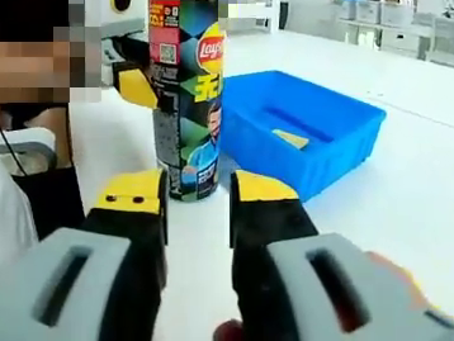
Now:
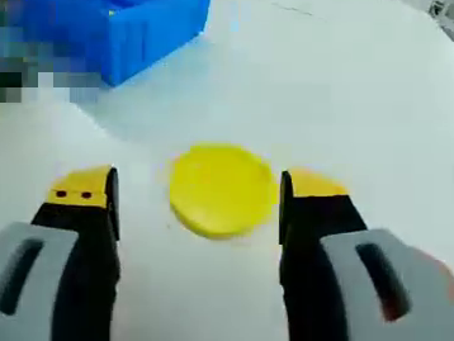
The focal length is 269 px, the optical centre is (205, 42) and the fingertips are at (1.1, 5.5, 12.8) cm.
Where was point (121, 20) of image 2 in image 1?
[311, 160]
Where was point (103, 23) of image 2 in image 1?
[295, 159]
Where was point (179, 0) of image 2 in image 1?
[356, 134]
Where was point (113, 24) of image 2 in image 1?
[305, 163]
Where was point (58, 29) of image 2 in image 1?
[245, 151]
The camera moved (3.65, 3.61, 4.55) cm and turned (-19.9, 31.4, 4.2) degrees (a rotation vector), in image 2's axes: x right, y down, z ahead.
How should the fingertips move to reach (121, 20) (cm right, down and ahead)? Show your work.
In image 1: (311, 160)
Lens distortion: too large to triangulate
Depth: about 20.2 cm
Right of the camera: about -6.6 cm
Down from the camera: about -1.7 cm
Offset = (right, down, depth) - fingertips = (-6.6, -1.7, 20.2) - (1.1, 5.5, 12.8) = (-7.7, -7.2, 7.4) cm
Between the fingers? no
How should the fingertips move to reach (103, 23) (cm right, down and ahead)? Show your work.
In image 1: (295, 159)
Lens distortion: too large to triangulate
Depth: about 19.7 cm
Right of the camera: about -7.9 cm
Down from the camera: about -1.5 cm
Offset = (right, down, depth) - fingertips = (-7.9, -1.5, 19.7) - (1.1, 5.5, 12.8) = (-9.0, -7.0, 6.9) cm
Between the fingers? no
